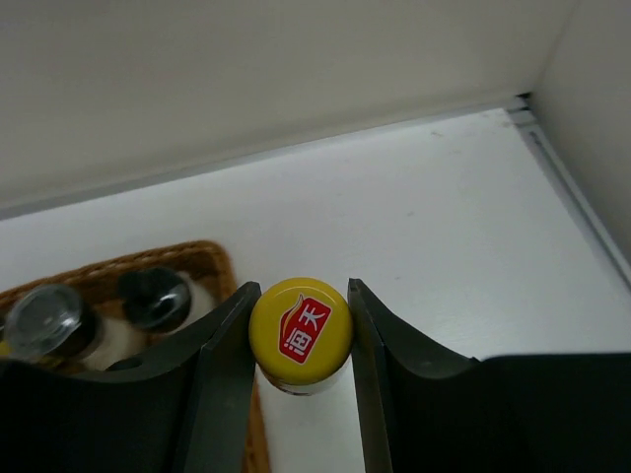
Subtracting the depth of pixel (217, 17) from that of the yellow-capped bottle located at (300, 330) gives -0.27 meters.
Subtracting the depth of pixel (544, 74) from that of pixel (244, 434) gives -0.44 meters.
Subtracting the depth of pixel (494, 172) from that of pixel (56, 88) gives -0.10 meters.
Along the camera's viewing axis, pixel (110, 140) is 0.50 meters out.
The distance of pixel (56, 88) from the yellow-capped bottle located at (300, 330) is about 0.46 meters.
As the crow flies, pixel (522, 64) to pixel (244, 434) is 0.59 meters.
